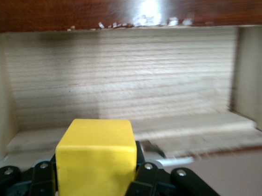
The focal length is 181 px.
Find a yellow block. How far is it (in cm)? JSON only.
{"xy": [95, 154], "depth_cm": 11.4}
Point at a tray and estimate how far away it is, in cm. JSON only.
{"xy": [122, 79], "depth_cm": 23.4}
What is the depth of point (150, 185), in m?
0.091
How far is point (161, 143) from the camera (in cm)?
20.7
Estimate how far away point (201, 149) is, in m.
0.195
